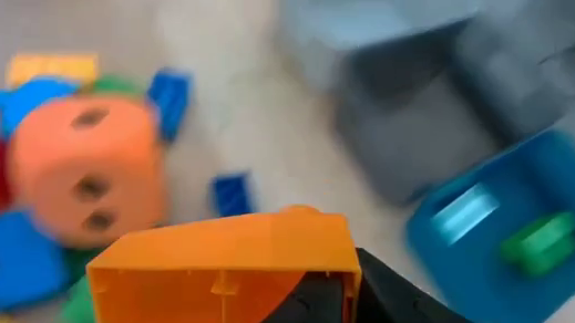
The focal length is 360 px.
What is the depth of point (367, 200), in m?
0.349
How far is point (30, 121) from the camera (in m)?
0.221
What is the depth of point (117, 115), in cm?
23.4
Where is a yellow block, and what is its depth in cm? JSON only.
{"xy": [75, 66], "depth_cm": 31.4}
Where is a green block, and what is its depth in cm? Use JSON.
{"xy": [541, 247], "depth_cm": 32.6}
